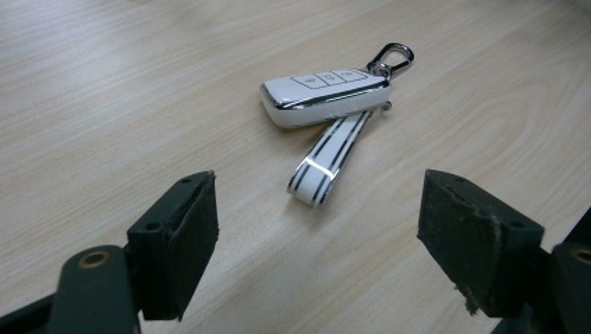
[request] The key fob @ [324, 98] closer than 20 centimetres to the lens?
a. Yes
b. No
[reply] a. Yes
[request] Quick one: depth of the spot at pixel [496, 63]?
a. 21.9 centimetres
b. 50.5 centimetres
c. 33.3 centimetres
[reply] a. 21.9 centimetres
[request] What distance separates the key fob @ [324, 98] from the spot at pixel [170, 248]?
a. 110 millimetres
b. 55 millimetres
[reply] a. 110 millimetres
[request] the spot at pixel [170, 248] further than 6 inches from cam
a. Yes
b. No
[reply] b. No
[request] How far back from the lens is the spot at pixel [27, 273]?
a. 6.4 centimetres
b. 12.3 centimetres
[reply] b. 12.3 centimetres
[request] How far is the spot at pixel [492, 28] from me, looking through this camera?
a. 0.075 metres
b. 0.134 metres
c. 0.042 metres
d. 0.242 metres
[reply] d. 0.242 metres
